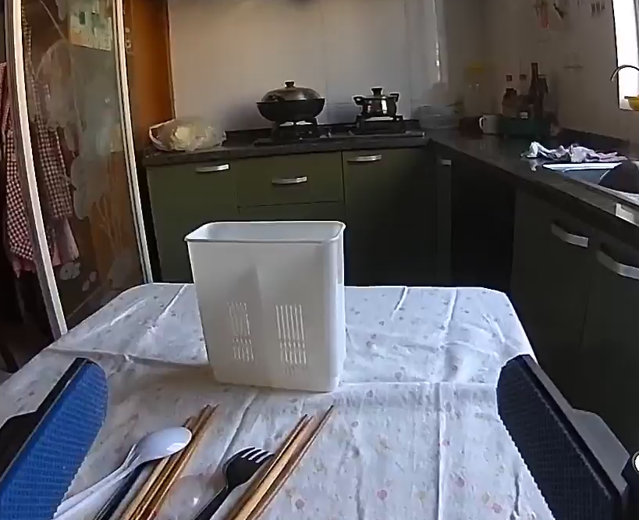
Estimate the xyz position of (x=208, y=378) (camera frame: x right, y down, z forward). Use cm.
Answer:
(-11.6, 12.6, 49.1)

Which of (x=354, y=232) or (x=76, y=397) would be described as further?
(x=354, y=232)

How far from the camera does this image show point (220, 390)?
1.542 ft

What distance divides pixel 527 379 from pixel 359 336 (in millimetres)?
469

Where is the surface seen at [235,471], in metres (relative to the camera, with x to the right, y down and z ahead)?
(-0.064, 0.165, 0.345)

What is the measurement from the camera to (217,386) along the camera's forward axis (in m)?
0.477

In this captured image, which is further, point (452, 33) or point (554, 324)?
point (452, 33)

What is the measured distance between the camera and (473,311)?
60.0 centimetres

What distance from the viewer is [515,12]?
1.970 metres

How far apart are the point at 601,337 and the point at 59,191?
149.6 cm

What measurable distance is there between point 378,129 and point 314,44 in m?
0.622

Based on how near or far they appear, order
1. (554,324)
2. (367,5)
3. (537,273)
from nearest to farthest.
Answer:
(554,324) < (537,273) < (367,5)

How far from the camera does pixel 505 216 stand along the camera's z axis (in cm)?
123.6

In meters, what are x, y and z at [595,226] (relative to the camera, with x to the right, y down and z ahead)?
(0.494, -0.052, 0.756)

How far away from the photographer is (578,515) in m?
0.070

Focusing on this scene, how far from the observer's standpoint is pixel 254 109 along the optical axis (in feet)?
8.044

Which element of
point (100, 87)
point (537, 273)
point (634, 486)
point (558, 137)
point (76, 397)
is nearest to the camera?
point (634, 486)

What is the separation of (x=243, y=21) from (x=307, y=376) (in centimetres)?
233.2

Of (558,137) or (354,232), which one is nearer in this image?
(558,137)

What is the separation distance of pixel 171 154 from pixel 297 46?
2.993 feet

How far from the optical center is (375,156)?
200.4 cm

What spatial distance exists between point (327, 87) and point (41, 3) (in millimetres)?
1564

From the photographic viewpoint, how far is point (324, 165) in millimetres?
2016
